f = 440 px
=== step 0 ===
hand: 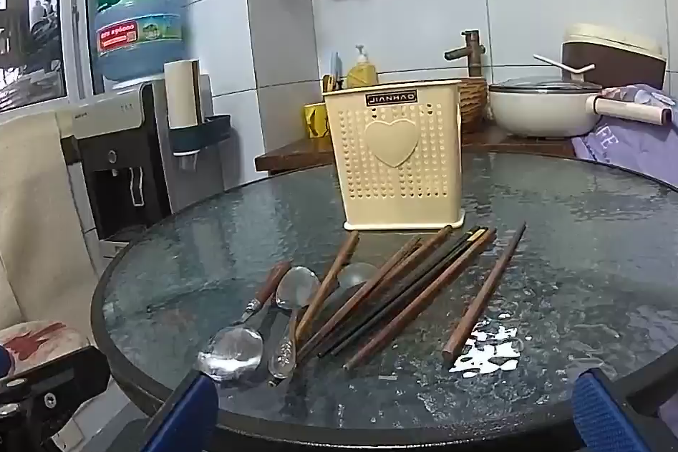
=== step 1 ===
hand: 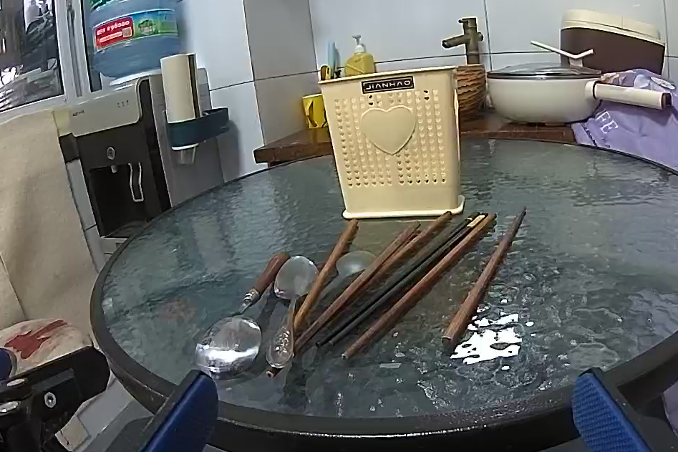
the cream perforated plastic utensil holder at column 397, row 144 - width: 13.4 centimetres
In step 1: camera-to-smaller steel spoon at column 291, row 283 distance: 34.3 centimetres
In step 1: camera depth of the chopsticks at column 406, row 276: 34.8 centimetres
